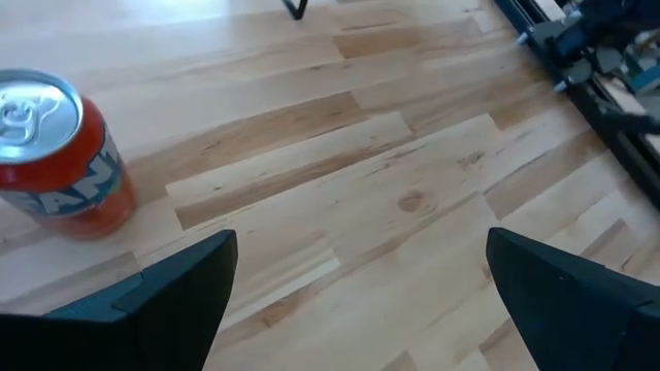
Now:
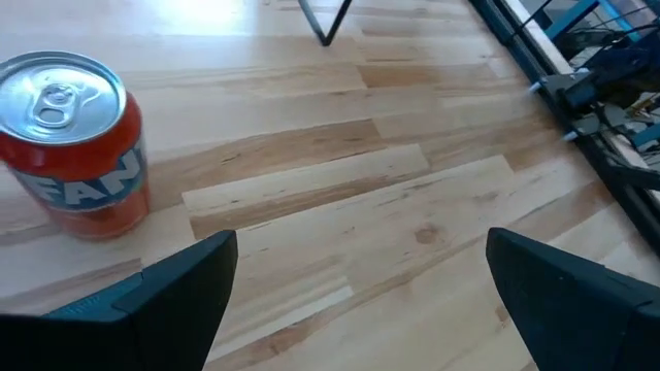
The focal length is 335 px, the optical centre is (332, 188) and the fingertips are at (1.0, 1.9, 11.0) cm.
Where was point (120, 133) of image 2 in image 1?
[83, 141]
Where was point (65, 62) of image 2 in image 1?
[19, 78]
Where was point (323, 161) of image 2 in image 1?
[303, 139]
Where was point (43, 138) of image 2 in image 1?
[11, 157]
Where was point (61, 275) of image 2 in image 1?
[59, 274]
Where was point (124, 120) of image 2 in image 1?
[84, 128]
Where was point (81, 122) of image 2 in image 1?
[43, 136]
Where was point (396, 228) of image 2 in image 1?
[380, 198]
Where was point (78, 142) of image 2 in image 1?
[44, 156]
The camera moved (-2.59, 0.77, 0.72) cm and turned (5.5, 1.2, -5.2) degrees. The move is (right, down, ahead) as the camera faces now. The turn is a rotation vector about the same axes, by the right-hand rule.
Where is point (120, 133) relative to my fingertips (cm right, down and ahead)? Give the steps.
Match in image 1: (83, 141)
Lens distortion: small
With the camera's turn undone = (83, 141) rotated by (-5.5, -1.2, 5.2) degrees = (79, 150)
Disparity in x = 79 − 120 = -41 px
Pixels from centre = 79 − 332 = -253 px
Depth = (focal length × move right − pixels from centre × move ahead) ÷ disparity = (335 × (-2.59) − (-253) × 0.72) ÷ (-41) = (-867.65 − (-182.16)) ÷ (-41) = -685.49 ÷ (-41) = 16.7 cm
Right of the camera = (x − centre x) × depth ÷ focal length = (120 − 332) × 16.7 ÷ 335 = -10.6 cm
Down from the camera = (y − centre y) × depth ÷ focal length = (133 − 188) × 16.7 ÷ 335 = -2.7 cm
From the fingertips = (right, down, depth) − fingertips = (-10.6, -2.7, 16.7) − (1.0, 1.9, 11.0) = (-11.6, -4.6, 5.7) cm
Is that point where the fingertips would close? no
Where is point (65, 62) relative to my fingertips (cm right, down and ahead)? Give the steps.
Match in image 1: (19, 78)
Lens distortion: small
With the camera's turn undone = (19, 78) rotated by (-5.5, -1.2, 5.2) degrees = (25, 83)
Disparity in x = 25 − 65 = -40 px
Pixels from centre = 25 − 332 = -307 px
Depth = (focal length × move right − pixels from centre × move ahead) ÷ disparity = (335 × (-2.59) − (-307) × 0.72) ÷ (-40) = (-867.65 − (-221.04)) ÷ (-40) = -646.61 ÷ (-40) = 16.2 cm
Right of the camera ≈ -13.1 cm
Down from the camera ≈ -6.2 cm
From the fingertips = (right, down, depth) − fingertips = (-13.1, -6.2, 16.2) − (1.0, 1.9, 11.0) = (-14.1, -8.1, 5.2) cm
Is that point where the fingertips would close? no
